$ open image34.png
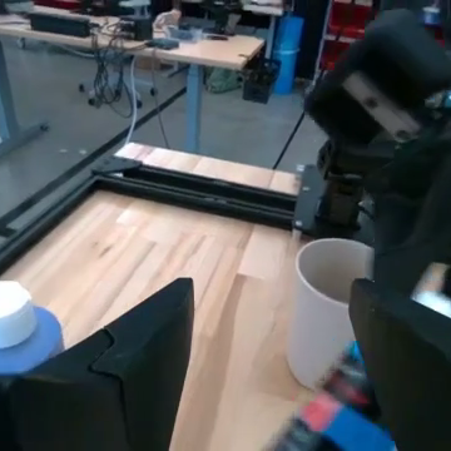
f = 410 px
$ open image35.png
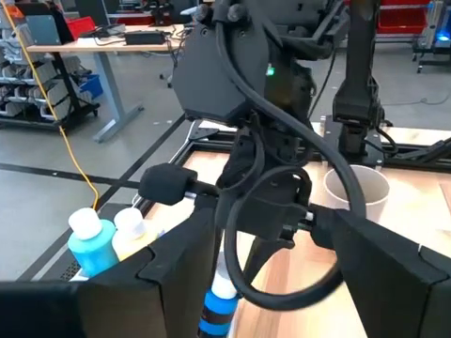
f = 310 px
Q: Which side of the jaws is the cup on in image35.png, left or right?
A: right
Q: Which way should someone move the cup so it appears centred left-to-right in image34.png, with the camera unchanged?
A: left
